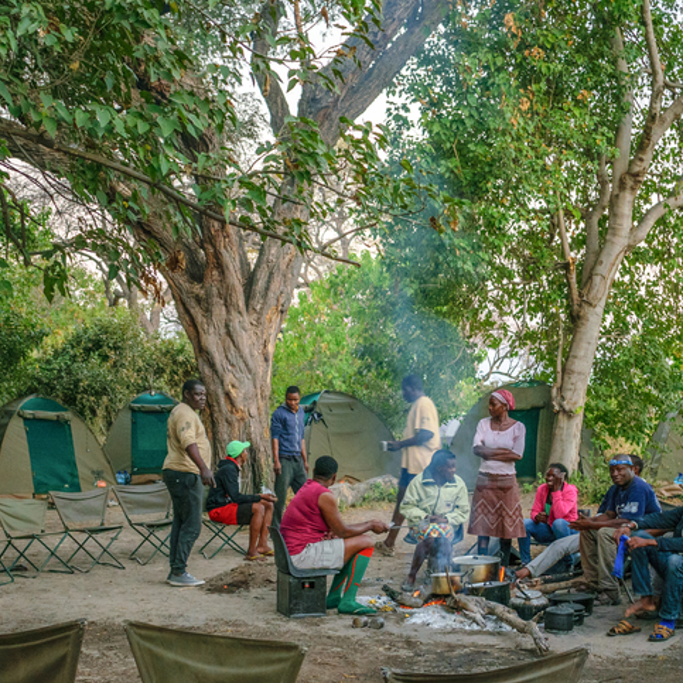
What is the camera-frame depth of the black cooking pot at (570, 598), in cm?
713.7
